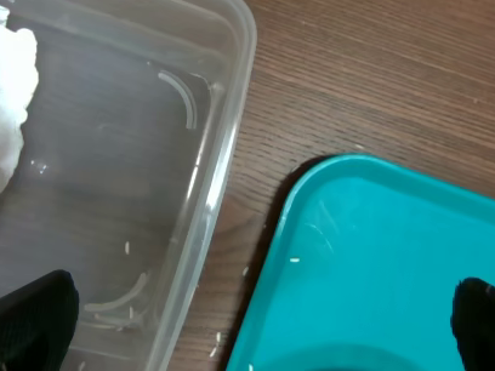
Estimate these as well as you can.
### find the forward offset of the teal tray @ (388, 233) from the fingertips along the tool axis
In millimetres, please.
141 millimetres

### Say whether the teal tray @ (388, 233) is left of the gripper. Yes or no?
No

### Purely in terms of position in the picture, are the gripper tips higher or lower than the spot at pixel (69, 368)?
Higher

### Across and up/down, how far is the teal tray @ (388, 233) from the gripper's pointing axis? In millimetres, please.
Right 81 millimetres and down 90 millimetres

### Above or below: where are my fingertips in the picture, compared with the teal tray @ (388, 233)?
Below

